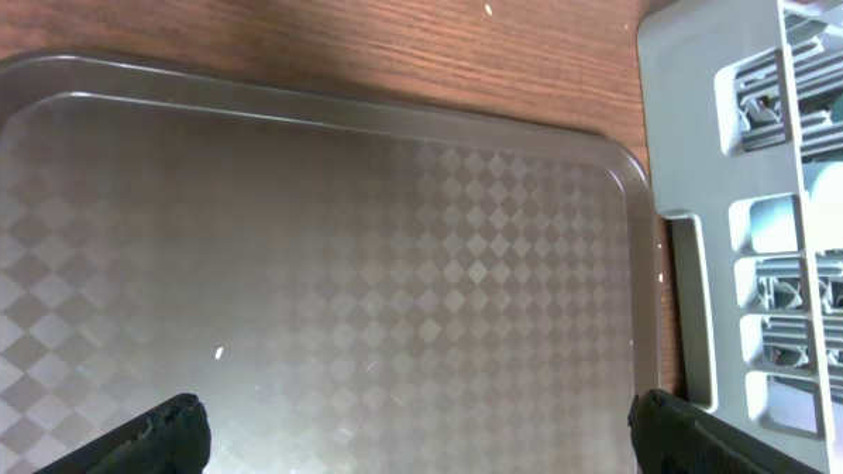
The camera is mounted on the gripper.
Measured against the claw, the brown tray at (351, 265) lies left.
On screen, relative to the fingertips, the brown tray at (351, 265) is higher.
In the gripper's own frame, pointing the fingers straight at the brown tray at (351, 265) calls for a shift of 3.7 centimetres left and 4.9 centimetres down.
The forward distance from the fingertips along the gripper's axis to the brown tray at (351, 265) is 16.2 centimetres.
